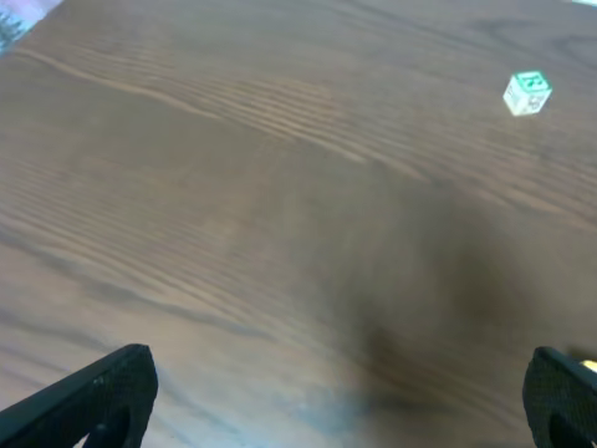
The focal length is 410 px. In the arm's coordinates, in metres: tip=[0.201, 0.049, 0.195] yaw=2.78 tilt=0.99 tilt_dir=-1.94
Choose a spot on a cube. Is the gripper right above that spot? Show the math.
Cube: at (527, 92)
Where the gripper would land: (329, 428)
Error right in the picture ~ 0.191 m
Error up in the picture ~ 0.293 m
Picture right, in the arm's axes = (cos(yaw), sin(yaw)) = (cos(2.78), sin(2.78)) = (-0.935, 0.354)
Picture up, in the arm's axes = (-sin(yaw), cos(yaw)) = (-0.354, -0.935)
Move = error right * picture right + error up * picture up = 0.191 * (-0.935, 0.354) + 0.293 * (-0.354, -0.935) = (-0.282, -0.206) m
Target = tip + move = (0.201, 0.049) + (-0.282, -0.206) = (-0.081, -0.157) m
Distance to move = sqrt((-0.282)**2 + (-0.206)**2) = 0.349 m
Lined up (within 0.02 m)? 0.349 >= 0.02, so no
